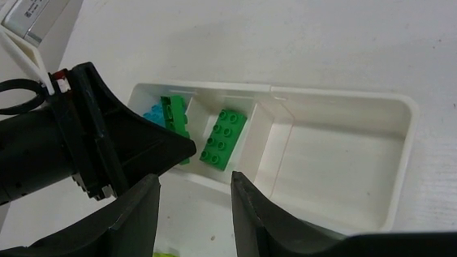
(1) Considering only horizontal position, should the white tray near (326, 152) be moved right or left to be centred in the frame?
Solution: left
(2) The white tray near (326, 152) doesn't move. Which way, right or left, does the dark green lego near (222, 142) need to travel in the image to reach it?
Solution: right
